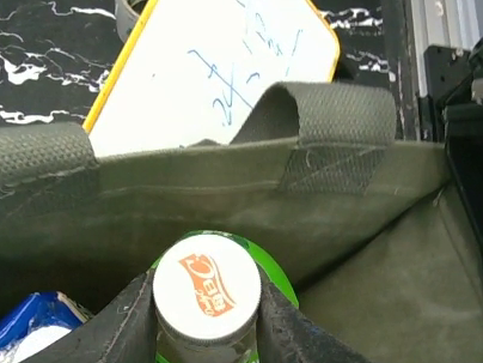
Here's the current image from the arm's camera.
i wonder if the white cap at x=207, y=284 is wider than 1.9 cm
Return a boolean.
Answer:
true
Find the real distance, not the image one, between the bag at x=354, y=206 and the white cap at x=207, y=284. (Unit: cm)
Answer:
11.5 cm
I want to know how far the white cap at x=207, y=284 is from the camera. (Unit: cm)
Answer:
12.8 cm
